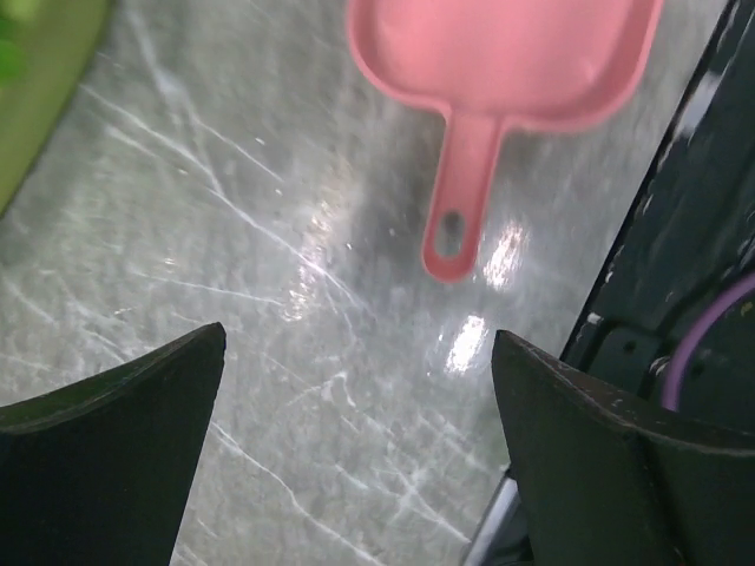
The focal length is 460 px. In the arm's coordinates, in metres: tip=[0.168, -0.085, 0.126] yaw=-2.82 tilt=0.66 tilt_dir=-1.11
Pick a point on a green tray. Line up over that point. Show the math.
Green tray: at (59, 38)
Going straight down, the gripper lands at: (390, 269)
Error right in the image ≈ -0.150 m
Error up in the image ≈ 0.114 m
Image right, in the arm's axes = (cos(yaw), sin(yaw)) = (cos(-2.82), sin(-2.82)) = (-0.949, -0.316)
Image up, in the arm's axes = (-sin(yaw), cos(yaw)) = (0.316, -0.949)
Move = error right * image right + error up * image up = -0.150 * (-0.949, -0.316) + 0.114 * (0.316, -0.949) = (0.178, -0.061) m
Target = tip + move = (0.168, -0.085) + (0.178, -0.061) = (0.346, -0.146) m
Distance to move = sqrt(0.178^2 + (-0.061)^2) = 0.188 m
Already lined up (within 0.02 m)? 0.188 >= 0.02, so no
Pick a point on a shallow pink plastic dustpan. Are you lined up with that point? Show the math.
Shallow pink plastic dustpan: at (501, 65)
Going straight down, the gripper lands at: (390, 269)
Error right in the image ≈ 0.056 m
Error up in the image ≈ 0.109 m
Image right, in the arm's axes = (cos(yaw), sin(yaw)) = (cos(-2.82), sin(-2.82)) = (-0.949, -0.316)
Image up, in the arm's axes = (-sin(yaw), cos(yaw)) = (0.316, -0.949)
Move = error right * image right + error up * image up = 0.056 * (-0.949, -0.316) + 0.109 * (0.316, -0.949) = (-0.019, -0.121) m
Target = tip + move = (0.168, -0.085) + (-0.019, -0.121) = (0.149, -0.206) m
Distance to move = sqrt((-0.019)^2 + (-0.121)^2) = 0.122 m
Lined up (within 0.02 m)? 0.122 >= 0.02, so no
